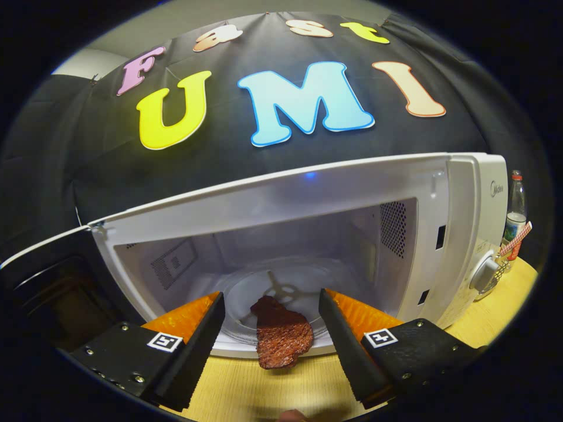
Determine the distance from the point at column 186, row 135 to the point at column 262, row 174. [centimetres]
27.3 centimetres
Determine the distance from the point at column 233, row 82 to the point at column 148, row 228. [centimetres]
57.0 centimetres
Determine the distance from the point at column 237, row 264 to the point at column 230, row 249. [centimetres]
3.4 centimetres
For the point at column 148, row 228 and the point at column 363, row 128, which is farther from the camera?
the point at column 363, row 128
